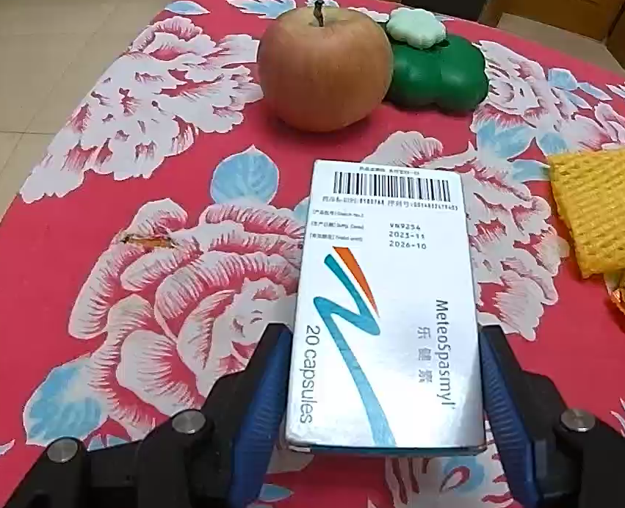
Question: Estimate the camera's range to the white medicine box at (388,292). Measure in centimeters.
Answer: Approx. 12.0 centimeters.

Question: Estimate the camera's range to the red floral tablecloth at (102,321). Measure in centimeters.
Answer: Approx. 15.7 centimeters.

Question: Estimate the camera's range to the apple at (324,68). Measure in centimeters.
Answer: Approx. 19.2 centimeters.

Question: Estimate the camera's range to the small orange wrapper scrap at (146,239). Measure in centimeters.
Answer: Approx. 18.1 centimeters.

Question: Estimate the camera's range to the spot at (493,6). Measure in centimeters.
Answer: Approx. 158.3 centimeters.

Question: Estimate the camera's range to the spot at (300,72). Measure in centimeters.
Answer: Approx. 19.4 centimeters.

